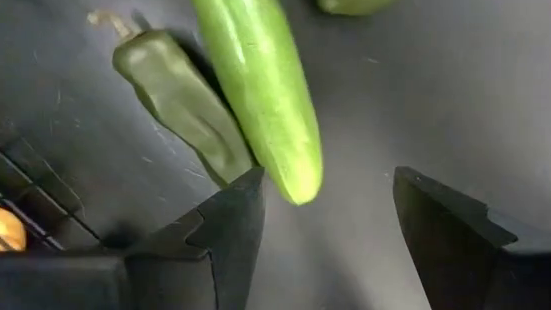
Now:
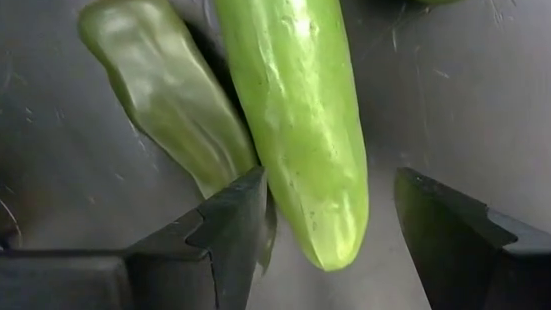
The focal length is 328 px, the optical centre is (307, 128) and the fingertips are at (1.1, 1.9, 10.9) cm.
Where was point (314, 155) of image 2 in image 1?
[279, 130]
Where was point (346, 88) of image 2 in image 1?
[298, 83]
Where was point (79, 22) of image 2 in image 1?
[113, 58]
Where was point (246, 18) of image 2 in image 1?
[225, 47]
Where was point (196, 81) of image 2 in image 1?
[197, 90]
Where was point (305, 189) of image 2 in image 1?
[277, 152]
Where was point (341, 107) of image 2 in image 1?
[295, 96]
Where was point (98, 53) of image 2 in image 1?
[129, 78]
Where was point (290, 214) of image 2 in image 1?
[271, 172]
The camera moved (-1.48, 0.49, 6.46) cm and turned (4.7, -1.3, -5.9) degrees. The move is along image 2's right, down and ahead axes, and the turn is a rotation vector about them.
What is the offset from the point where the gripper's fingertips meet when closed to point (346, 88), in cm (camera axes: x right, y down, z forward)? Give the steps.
Same point in image 1: (298, 83)
Lens distortion: small
With the camera's turn undone = (298, 83) rotated by (-4.7, 1.3, 5.9) degrees = (309, 110)
Parallax in x = 309 − 346 = -37 px
Pixels from centre = 309 − 307 = 2 px
Depth = (focal length × move right − pixels from centre × move ahead) / parallax = (328 × (-1.48) − 2 × 6.46) / (-37) = (-485.44 − 12.92) / (-37) = -498.36 / (-37) = 13.5 cm
Right of the camera = (x − centre x) × depth / focal length = (346 − 307) × 13.5 / 328 = 1.6 cm
Down from the camera = (y − centre y) × depth / focal length = (88 − 128) × 13.5 / 328 = -1.6 cm
Offset = (right, down, depth) − fingertips = (1.6, -1.6, 13.5) − (1.1, 1.9, 10.9) = (0.5, -3.5, 2.6) cm
Between the fingers? no
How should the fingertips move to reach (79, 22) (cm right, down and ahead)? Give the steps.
Same point in image 1: (113, 58)
Lens distortion: small
With the camera's turn undone = (113, 58) rotated by (-4.7, 1.3, 5.9) degrees = (133, 68)
Parallax in x = 133 − 79 = 54 px
Pixels from centre = 133 − 307 = -174 px
Depth = (focal length × move right − pixels from centre × move ahead) / parallax = (328 × (-1.48) − (-174) × 6.46) / 54 = (-485.44 − (-1124.04)) / 54 = 638.6 / 54 = 11.8 cm
Right of the camera = (x − centre x) × depth / focal length = (79 − 307) × 11.8 / 328 = -8.2 cm
Down from the camera = (y − centre y) × depth / focal length = (22 − 128) × 11.8 / 328 = -3.8 cm
Offset = (right, down, depth) − fingertips = (-8.2, -3.8, 11.8) − (1.1, 1.9, 10.9) = (-9.3, -5.7, 0.9) cm
Between the fingers? no
